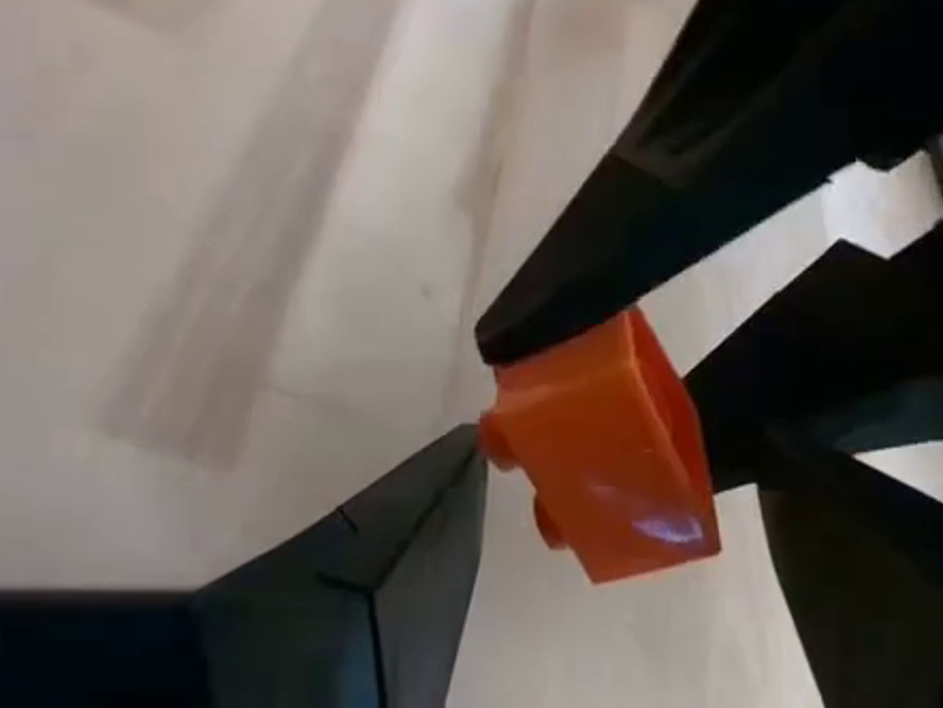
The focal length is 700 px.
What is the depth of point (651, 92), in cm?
11.2
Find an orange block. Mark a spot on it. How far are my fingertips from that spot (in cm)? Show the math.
Where the fingertips would meet: pixel (619, 446), depth ≈ 10.9 cm
Orange block: pixel (594, 423), depth ≈ 8.9 cm
Ahead = object depth - fingertip depth = 8.9 - 10.9 = -2.0 cm
Right of the fingertips ≈ -0.5 cm
Down from the fingertips ≈ -0.6 cm
Straight-line distance = √(ahead² + right² + down²) = √((-2.0)² + (-0.5)² + (-0.6)²) = 2.1 cm
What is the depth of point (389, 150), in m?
0.205
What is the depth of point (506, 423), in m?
0.089
